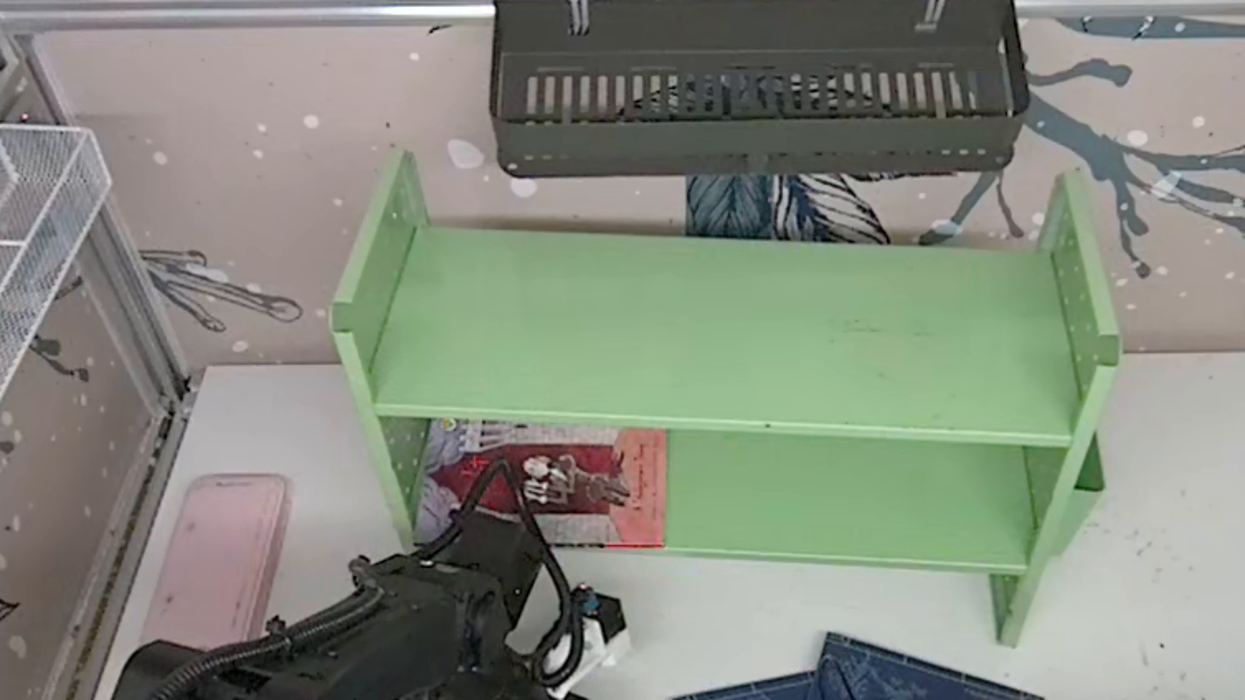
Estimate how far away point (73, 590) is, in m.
1.120
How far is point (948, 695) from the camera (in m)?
0.978
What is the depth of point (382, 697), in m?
0.627
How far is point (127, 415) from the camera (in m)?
1.236
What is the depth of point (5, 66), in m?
0.962
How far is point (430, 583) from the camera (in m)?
0.730
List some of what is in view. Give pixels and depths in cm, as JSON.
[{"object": "black hanging slotted basket", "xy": [582, 83], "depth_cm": 95.3}]
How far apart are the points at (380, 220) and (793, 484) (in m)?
0.380
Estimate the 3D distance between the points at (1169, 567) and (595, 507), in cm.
52.6
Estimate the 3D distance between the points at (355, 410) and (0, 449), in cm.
37.7
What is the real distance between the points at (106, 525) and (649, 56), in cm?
69.3
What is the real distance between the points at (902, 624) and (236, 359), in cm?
73.2
